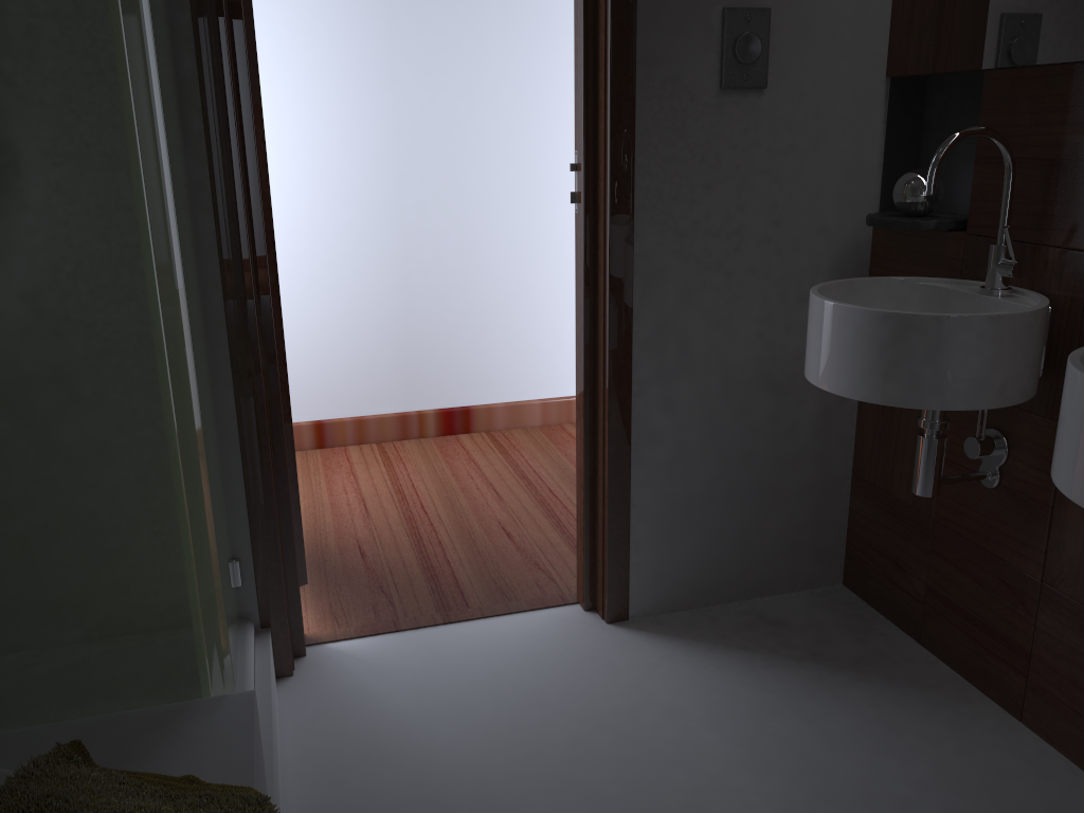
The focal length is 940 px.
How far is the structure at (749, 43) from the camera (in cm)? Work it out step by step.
Edge pixels: (747, 7), (743, 89)
Real size ≈ 17.4 cm
Size in the image = √((747 - 743)² + (89 - 7)²) = 82 px
Depth = focal length · real size / size in the image = 940 · 17.4 / 82 = 199.5 cm
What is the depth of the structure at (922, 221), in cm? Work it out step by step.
Edge pixels: (865, 219), (967, 223)
Real size ≈ 22.3 cm
Size in the image = √((967 - 865)² + (223 - 219)²) = 102 px
Depth = focal length · real size / size in the image = 940 · 22.3 / 102 = 205.5 cm
